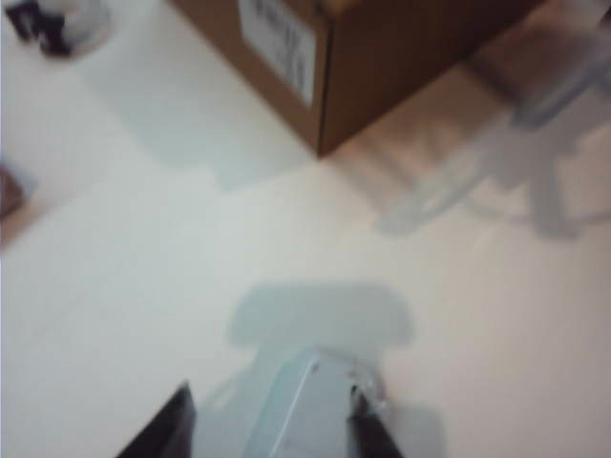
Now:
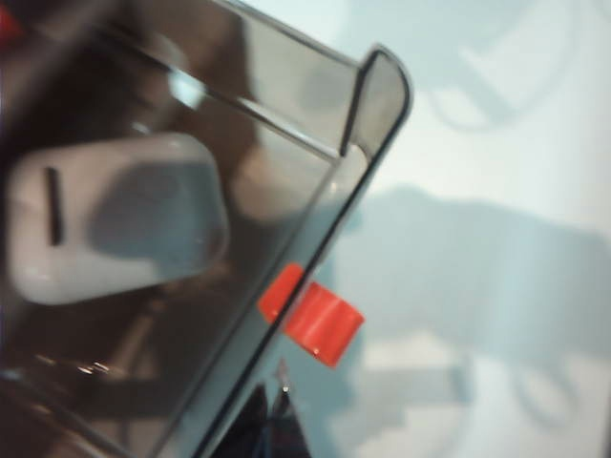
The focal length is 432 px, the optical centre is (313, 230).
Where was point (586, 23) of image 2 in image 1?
out of view
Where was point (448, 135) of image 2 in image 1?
out of view
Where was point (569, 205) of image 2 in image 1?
out of view
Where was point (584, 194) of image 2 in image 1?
out of view
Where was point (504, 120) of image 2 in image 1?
out of view
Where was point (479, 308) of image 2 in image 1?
out of view
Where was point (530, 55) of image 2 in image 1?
out of view
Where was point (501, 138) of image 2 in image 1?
out of view
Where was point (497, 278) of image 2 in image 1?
out of view
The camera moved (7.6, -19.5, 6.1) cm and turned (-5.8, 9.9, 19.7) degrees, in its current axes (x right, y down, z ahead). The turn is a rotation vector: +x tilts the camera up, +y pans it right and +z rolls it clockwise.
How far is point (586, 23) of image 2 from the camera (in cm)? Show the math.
In image 1: out of view, so can't triangulate
Estimated depth ~ 32.0 cm
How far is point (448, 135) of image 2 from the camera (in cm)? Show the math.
In image 1: out of view, so can't triangulate
Estimated depth ~ 27.5 cm
